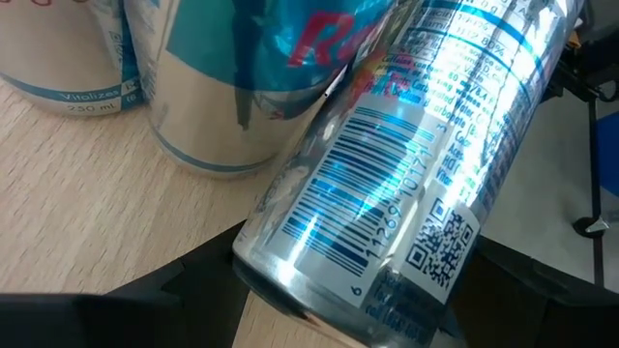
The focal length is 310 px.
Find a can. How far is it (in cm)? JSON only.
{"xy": [355, 241], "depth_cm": 7.2}
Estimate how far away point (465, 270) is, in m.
0.079
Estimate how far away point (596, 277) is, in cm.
149.3
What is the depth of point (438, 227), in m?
0.075
